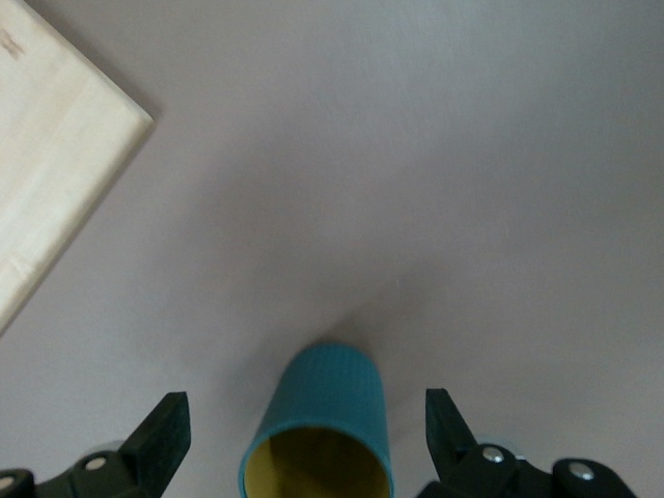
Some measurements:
In gripper coordinates, the offset from the fingertips to the ribbed cup @ (x=324, y=398) is 0.006 m to the right, 0.029 m down and 0.056 m forward.
